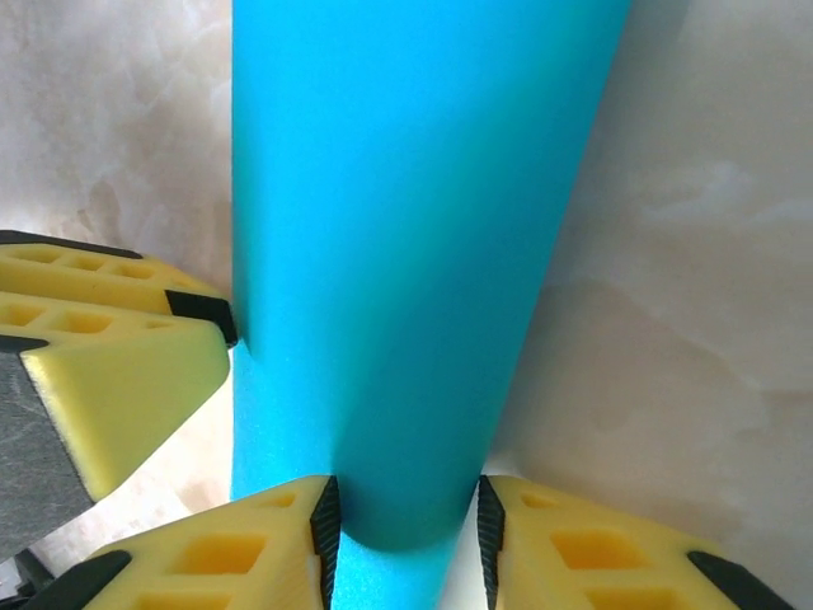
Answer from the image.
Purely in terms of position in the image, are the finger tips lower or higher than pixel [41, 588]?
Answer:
In the image, the finger tips appear higher than pixel [41, 588].
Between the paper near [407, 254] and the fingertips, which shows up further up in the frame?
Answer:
In the frame, the paper near [407, 254] appears further up.
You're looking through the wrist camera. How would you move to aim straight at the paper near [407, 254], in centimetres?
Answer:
0.1 cm left and 4.8 cm up to line up with the paper near [407, 254].
